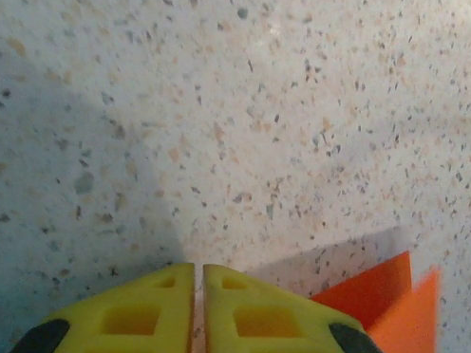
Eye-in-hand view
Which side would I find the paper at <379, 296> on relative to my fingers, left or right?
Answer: right
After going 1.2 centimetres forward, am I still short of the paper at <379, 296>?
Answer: yes
